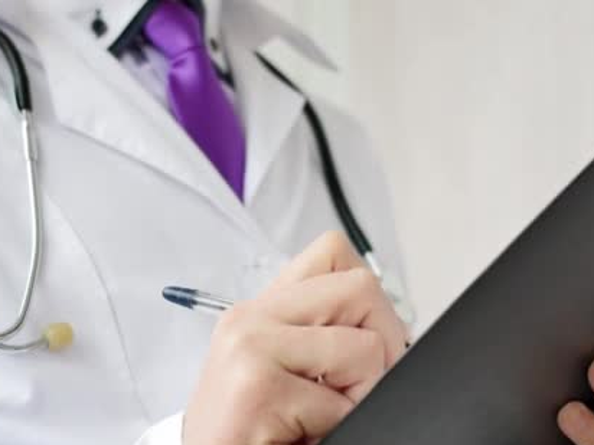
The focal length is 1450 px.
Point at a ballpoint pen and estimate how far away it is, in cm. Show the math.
Location: (196, 300)
Endpoints: (162, 291), (229, 307)
Size in the image = sqrt((229 - 162)^2 + (307 - 291)^2) = 69 px
Physical size ≈ 4.4 cm
Depth = focal length * physical size / size in the image = 1450 * 4.4 / 69 = 92.5 cm
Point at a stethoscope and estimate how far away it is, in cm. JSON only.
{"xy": [30, 160], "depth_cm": 102.9}
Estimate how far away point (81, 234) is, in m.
1.029
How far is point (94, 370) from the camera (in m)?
0.996
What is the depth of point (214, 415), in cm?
81.4
